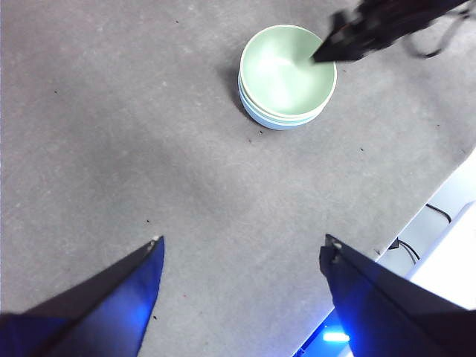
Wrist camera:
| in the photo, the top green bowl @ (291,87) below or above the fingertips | above |
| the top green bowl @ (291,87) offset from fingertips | right: 3.0 in / up: 0.8 in / forward: 17.1 in |
